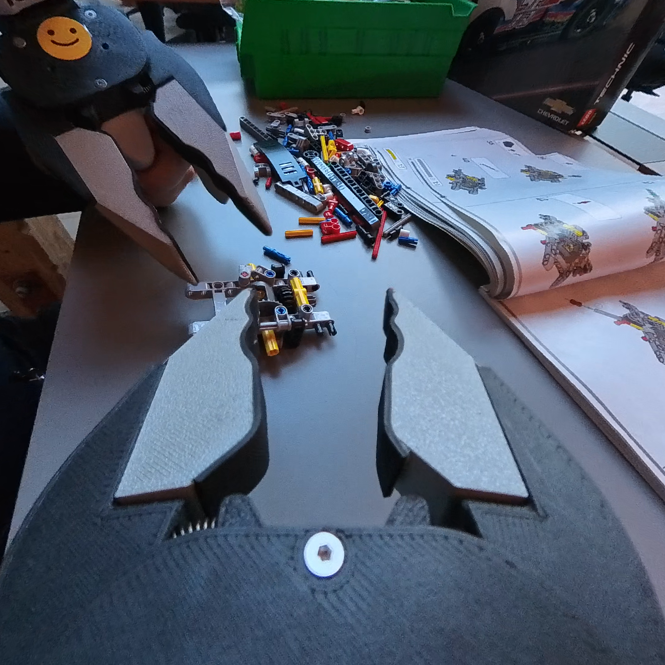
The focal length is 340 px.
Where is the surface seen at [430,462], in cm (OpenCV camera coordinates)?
(1.9, 2.6, 6.9)

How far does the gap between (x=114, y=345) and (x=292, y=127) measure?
328 mm

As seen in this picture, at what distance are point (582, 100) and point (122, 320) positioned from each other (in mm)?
563

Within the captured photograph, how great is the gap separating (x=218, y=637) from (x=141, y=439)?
0.041m

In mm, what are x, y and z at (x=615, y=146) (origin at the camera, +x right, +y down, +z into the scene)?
(358, -238, 432)

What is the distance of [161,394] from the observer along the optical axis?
82 mm

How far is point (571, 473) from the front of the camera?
68 millimetres

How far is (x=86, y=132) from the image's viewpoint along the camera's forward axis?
0.572 feet

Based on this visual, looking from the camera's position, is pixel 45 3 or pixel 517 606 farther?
pixel 45 3

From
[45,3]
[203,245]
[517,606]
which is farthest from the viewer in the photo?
[203,245]

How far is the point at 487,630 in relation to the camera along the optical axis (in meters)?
0.044

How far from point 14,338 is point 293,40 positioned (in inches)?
17.36

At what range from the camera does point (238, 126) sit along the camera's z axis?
1.283 ft

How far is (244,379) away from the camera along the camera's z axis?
0.287 feet

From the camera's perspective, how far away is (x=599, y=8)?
373mm

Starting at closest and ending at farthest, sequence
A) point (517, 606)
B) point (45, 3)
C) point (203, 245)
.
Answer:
point (517, 606), point (45, 3), point (203, 245)

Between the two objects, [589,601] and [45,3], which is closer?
[589,601]

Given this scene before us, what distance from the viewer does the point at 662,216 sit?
245mm

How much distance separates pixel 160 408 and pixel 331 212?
25.2 cm

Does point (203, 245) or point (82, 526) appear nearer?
point (82, 526)

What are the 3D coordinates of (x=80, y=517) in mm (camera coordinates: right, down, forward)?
(-44, 32, 57)

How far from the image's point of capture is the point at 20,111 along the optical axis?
6.57 inches
